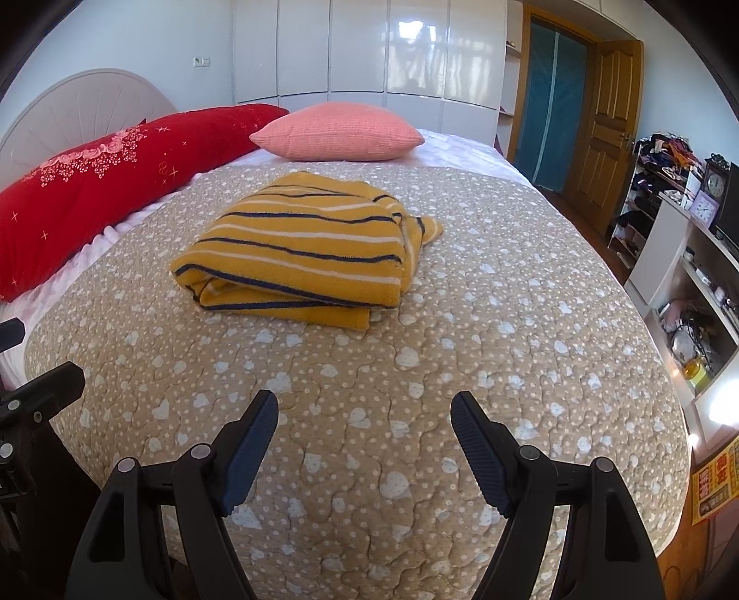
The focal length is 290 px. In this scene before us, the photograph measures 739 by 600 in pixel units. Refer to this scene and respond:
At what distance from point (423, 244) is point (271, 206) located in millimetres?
175

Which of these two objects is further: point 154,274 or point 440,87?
point 440,87

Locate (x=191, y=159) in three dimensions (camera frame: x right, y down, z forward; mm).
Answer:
(-445, -408, 548)

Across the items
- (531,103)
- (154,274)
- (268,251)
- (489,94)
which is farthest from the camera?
(531,103)

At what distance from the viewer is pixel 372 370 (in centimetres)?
19.7

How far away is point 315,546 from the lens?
12.0cm

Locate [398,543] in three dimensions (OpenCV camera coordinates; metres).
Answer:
(0.019, 0.124, 0.119)

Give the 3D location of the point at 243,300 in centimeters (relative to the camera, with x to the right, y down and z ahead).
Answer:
(-10.2, -1.5, 22.3)

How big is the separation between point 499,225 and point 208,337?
1.339ft

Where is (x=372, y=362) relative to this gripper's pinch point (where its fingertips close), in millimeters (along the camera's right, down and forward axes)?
(5, -5, 75)

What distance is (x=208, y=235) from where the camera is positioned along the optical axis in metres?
0.235

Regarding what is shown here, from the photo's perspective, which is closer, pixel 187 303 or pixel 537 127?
pixel 187 303

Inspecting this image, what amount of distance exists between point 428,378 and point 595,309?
236 millimetres

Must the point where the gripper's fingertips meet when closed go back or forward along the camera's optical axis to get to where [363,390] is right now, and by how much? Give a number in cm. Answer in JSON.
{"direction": "forward", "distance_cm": 5.6}

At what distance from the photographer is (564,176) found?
2.324 meters

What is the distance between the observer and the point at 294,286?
204mm

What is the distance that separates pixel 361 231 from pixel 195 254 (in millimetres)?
145

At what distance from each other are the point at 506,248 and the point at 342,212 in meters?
0.224

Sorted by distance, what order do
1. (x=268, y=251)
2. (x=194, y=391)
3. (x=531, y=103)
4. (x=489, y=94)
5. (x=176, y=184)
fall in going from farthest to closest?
(x=531, y=103)
(x=489, y=94)
(x=176, y=184)
(x=268, y=251)
(x=194, y=391)

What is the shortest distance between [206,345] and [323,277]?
0.112 meters

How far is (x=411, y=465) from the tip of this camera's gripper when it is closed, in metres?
0.061

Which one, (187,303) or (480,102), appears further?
(480,102)

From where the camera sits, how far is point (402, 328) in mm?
228

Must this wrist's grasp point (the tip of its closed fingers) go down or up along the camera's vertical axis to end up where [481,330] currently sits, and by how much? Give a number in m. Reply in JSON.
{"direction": "up", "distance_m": 0.026}

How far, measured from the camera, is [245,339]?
8.37 inches

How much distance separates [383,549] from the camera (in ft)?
0.386

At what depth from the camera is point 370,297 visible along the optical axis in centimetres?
20.0
